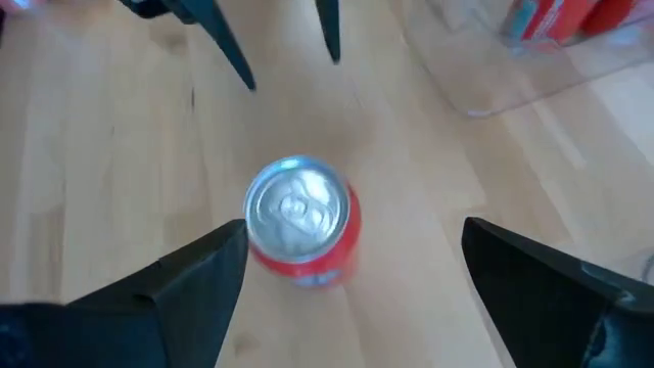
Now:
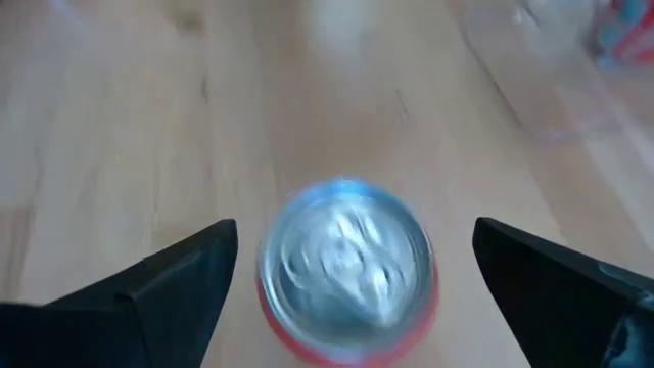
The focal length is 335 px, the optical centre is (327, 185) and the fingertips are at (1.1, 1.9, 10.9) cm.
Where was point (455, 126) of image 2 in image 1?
[400, 113]
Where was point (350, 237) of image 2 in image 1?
[297, 193]
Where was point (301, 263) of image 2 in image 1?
[268, 212]
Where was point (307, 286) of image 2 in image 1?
[272, 225]
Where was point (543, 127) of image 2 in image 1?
[470, 107]
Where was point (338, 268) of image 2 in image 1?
[291, 212]
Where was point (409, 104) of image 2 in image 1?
[362, 97]
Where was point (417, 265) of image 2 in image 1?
[341, 205]
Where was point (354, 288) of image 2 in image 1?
[301, 221]
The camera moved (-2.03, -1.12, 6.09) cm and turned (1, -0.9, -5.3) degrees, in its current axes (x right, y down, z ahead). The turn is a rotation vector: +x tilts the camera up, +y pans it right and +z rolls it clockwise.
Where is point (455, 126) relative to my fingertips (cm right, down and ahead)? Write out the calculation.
Same point in image 1: (400, 113)
Lens distortion: small
Corrected for the turn = (400, 113) rotated by (-1, 0.9, 5.3) degrees = (411, 126)
Disparity in x = 411 - 455 = -44 px
Pixels from centre = 411 - 327 = 84 px
Depth = (focal length * move right - pixels from centre * move ahead) / disparity = (335 * (-2.03) - 84 * 6.09) / (-44) = (-680.05 - 511.56) / (-44) = -1191.61 / (-44) = 27.1 cm
Right of the camera = (x - centre x) * depth / focal length = (455 - 327) * 27.1 / 335 = 10.4 cm
Down from the camera = (y - centre y) * depth / focal length = (126 - 185) * 27.1 / 335 = -4.8 cm
From the fingertips = (right, down, depth) - fingertips = (10.4, -4.8, 27.1) - (1.1, 1.9, 10.9) = (9.3, -6.7, 16.2) cm
If I closed now, would that point be between the fingertips? no
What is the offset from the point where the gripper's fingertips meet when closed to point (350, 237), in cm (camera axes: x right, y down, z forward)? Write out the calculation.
Same point in image 1: (297, 193)
Lens distortion: small
Corrected for the turn = (297, 193) rotated by (-1, 0.9, 5.3) degrees = (301, 196)
Disparity in x = 301 - 350 = -49 px
Pixels from centre = 301 - 327 = -26 px
Depth = (focal length * move right - pixels from centre * move ahead) / disparity = (335 * (-2.03) - (-26) * 6.09) / (-49) = (-680.05 - (-158.34)) / (-49) = -521.71 / (-49) = 10.6 cm
Right of the camera = (x - centre x) * depth / focal length = (350 - 327) * 10.6 / 335 = 0.7 cm
Down from the camera = (y - centre y) * depth / focal length = (237 - 185) * 10.6 / 335 = 1.6 cm
From the fingertips = (right, down, depth) - fingertips = (0.7, 1.6, 10.6) - (1.1, 1.9, 10.9) = (-0.4, -0.3, -0.3) cm
If I closed now, would that point be between the fingertips? yes
